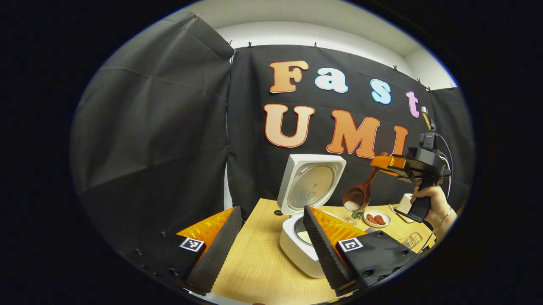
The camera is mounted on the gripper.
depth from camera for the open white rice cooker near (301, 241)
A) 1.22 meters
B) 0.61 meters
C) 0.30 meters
C
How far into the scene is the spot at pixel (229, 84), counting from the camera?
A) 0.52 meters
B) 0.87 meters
B
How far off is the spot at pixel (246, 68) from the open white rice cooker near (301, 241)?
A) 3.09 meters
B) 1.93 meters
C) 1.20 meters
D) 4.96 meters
C
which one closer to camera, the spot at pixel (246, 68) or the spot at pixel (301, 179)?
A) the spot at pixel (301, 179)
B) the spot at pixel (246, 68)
A
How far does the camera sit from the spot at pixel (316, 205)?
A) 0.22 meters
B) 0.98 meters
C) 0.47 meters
C
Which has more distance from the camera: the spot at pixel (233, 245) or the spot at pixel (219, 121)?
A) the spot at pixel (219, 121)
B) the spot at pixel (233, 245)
A
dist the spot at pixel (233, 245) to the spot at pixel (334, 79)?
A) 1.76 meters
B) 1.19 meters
B
